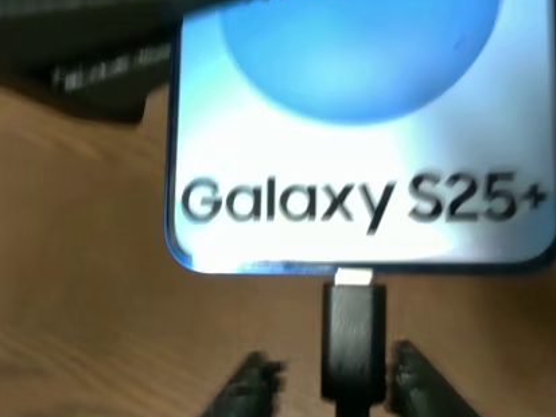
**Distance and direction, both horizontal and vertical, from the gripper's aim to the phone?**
Right 0.9 cm, up 5.2 cm

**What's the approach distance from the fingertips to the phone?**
0.8 cm

